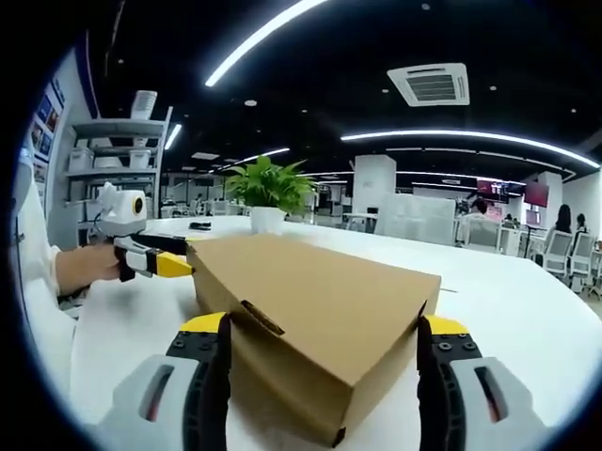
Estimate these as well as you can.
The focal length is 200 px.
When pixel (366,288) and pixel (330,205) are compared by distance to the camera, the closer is pixel (366,288).
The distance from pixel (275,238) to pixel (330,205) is 488.5 cm.
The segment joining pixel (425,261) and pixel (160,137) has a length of 287.2 cm.
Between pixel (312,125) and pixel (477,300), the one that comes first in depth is pixel (477,300).
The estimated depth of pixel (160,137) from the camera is 170.1 cm.
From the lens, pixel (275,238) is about 29.0 cm away.
